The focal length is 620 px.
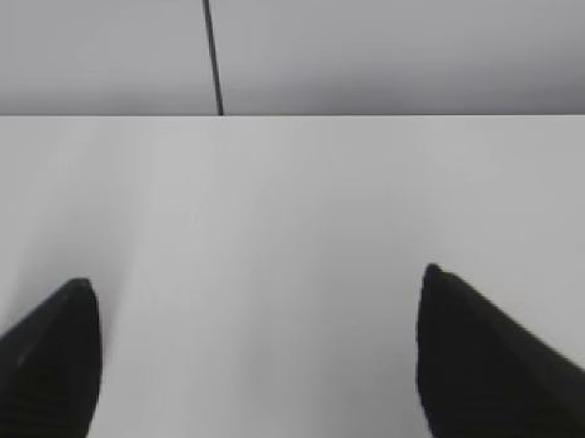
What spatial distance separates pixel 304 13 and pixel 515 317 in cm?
21.9

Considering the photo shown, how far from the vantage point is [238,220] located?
38.9 cm

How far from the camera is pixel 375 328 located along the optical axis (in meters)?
0.347

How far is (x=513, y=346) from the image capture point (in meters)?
0.090

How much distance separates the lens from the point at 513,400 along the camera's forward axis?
0.290ft

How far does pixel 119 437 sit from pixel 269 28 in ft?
0.847

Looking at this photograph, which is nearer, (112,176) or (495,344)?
(495,344)

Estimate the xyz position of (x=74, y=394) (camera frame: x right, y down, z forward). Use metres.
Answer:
(-0.036, 0.029, 0.103)

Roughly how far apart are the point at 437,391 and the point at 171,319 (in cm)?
25.8

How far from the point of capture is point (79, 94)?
0.451 metres

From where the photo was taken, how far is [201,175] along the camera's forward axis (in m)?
0.410

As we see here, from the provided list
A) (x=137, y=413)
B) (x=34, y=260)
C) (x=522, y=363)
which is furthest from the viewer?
(x=34, y=260)

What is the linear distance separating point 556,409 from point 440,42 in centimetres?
36.8

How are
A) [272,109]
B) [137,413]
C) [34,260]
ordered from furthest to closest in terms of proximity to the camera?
1. [272,109]
2. [34,260]
3. [137,413]

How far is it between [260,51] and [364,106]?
0.310 ft

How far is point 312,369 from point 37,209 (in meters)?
0.205

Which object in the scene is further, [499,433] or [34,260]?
[34,260]

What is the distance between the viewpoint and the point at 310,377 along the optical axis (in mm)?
332

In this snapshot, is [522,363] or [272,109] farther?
[272,109]

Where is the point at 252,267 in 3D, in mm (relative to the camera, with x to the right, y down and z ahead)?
(-24, 29, 370)

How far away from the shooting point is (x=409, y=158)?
0.413m

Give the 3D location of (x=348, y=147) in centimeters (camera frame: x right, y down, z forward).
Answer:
(3.8, -4.8, 42.0)

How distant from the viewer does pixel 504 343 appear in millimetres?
91
